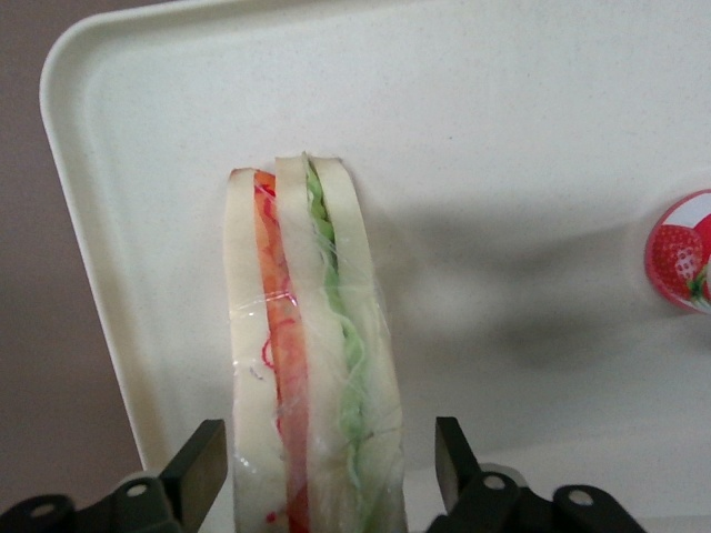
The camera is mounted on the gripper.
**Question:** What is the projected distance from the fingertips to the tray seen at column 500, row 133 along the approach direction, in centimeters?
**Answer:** approx. 2.4 cm

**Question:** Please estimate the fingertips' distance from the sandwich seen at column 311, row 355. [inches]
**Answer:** approx. 2.0 in

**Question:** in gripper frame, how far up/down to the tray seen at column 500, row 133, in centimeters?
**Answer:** up by 10.5 cm

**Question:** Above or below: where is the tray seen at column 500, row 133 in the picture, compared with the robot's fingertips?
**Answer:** above

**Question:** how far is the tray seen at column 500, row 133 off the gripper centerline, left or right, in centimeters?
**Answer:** right by 6.8 cm

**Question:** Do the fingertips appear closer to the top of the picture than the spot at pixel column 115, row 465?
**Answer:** yes

